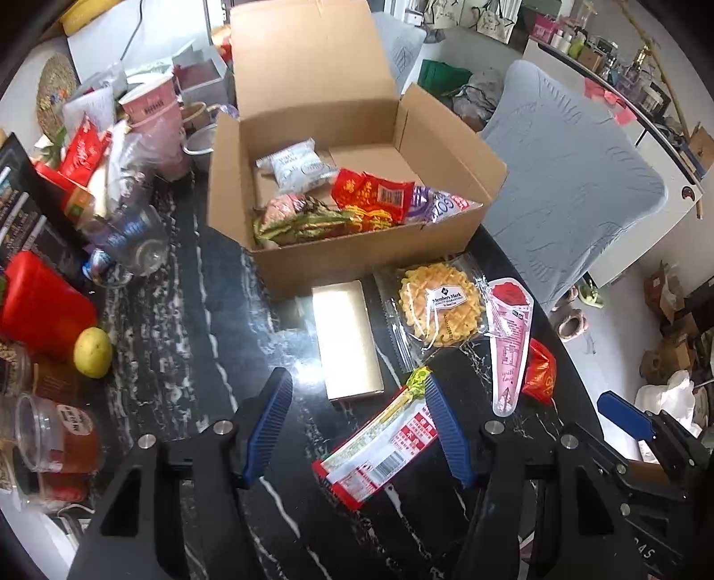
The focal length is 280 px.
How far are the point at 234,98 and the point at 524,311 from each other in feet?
2.017

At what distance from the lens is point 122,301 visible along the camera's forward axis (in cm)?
25.7

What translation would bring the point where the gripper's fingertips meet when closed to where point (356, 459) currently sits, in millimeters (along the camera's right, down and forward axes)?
(1, 99, 75)

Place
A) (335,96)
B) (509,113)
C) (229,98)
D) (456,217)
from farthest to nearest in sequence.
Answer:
(509,113)
(229,98)
(335,96)
(456,217)

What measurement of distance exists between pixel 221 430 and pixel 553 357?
0.309 meters

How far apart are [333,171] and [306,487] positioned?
0.347m

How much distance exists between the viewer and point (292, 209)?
0.826 ft

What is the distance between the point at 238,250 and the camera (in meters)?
0.296

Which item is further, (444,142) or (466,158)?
(444,142)

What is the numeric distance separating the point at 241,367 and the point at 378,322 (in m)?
0.141

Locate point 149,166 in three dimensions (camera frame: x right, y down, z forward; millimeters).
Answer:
(-281, -184, 260)

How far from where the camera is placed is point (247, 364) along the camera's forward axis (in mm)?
243

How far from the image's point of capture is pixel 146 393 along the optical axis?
0.218 meters

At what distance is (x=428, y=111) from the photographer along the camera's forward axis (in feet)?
0.916

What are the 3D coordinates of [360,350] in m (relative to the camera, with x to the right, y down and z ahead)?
(0.004, 0.038, 0.218)

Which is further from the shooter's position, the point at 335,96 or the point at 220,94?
the point at 220,94

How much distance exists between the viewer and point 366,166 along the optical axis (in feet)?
1.188

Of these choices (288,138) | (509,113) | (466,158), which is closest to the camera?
(466,158)

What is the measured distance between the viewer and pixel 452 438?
78mm

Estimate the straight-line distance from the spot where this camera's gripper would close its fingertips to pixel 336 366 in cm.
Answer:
8.4

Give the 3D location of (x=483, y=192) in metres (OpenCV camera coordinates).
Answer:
(0.130, -0.112, 0.242)

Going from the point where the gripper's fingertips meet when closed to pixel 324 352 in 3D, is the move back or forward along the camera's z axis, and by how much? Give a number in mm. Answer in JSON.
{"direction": "forward", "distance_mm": 85}

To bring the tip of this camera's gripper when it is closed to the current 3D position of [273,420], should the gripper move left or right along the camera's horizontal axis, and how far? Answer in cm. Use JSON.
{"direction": "left", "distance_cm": 2.9}

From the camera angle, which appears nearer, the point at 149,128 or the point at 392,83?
the point at 149,128

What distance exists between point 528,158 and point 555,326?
3.160ft

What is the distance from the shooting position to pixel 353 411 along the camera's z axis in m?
0.232

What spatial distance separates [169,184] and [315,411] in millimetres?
412
